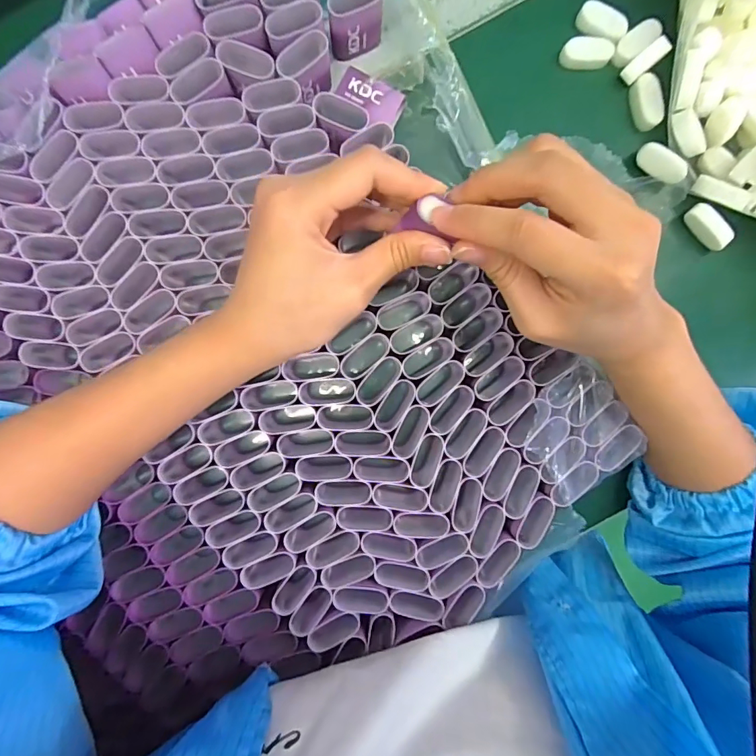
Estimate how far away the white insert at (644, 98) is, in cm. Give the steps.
Edges: (641, 75), (651, 130)
Actual span ≈ 3.8 cm
Span in pixels = √((651 - 641)² + (130 - 75)²) = 56 px
Focal length ≈ 450 px
Distance = focal length × actual span / span in pixels = 450 × 3.8 / 56 = 30.5 cm
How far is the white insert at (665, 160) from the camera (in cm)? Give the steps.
Edges: (639, 149), (685, 178)
Actual span ≈ 3.7 cm
Span in pixels = √((685 - 639)² + (178 - 149)²) = 54 px
Distance = focal length × actual span / span in pixels = 450 × 3.7 / 54 = 30.8 cm
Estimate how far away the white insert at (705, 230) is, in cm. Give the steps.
Edges: (691, 207), (726, 247)
Actual span ≈ 3.6 cm
Span in pixels = √((726 - 691)² + (247 - 207)²) = 53 px
Distance = focal length × actual span / span in pixels = 450 × 3.6 / 53 = 30.6 cm
